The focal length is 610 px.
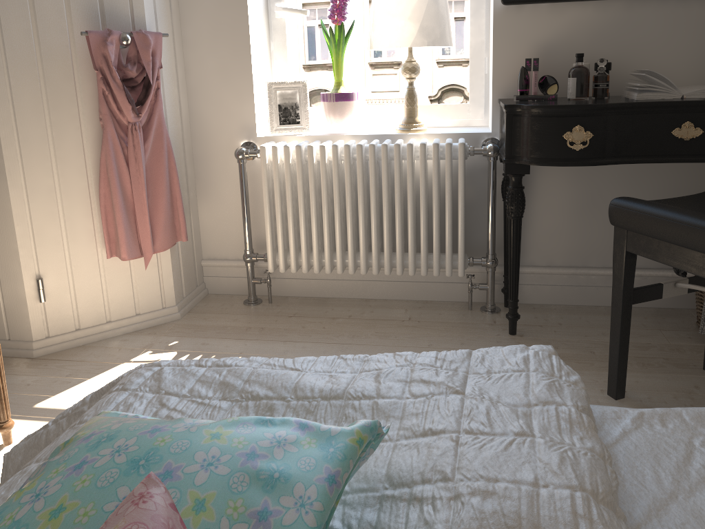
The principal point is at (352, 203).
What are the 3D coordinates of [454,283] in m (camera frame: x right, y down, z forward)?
(0.42, 0.33, 2.49)

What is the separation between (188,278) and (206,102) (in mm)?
740

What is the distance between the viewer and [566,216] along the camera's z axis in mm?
2371

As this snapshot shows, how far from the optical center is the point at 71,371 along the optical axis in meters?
2.03

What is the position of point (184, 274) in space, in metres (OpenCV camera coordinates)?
(-0.69, 0.29, 2.51)

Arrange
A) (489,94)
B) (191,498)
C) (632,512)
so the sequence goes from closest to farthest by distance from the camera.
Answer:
(191,498), (632,512), (489,94)

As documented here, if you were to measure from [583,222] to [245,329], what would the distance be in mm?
1369

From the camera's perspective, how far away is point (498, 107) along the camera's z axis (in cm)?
233

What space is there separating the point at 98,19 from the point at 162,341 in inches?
46.0

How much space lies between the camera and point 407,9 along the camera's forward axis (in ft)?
7.35

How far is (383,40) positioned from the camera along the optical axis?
2.30 metres

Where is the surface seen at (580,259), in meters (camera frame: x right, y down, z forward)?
(0.90, 0.22, 2.40)

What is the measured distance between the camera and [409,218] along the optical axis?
7.59ft

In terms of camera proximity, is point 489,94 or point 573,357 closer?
point 573,357

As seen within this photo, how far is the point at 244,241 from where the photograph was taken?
8.64 feet

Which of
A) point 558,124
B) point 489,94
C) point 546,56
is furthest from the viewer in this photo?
point 489,94

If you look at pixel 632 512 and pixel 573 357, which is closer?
pixel 632 512

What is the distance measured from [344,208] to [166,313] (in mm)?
821

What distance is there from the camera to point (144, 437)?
21.7 inches

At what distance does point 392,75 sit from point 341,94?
295mm

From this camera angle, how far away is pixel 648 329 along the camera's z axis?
7.18 ft

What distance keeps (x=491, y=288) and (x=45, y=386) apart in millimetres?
1605

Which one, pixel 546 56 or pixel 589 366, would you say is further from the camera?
pixel 546 56
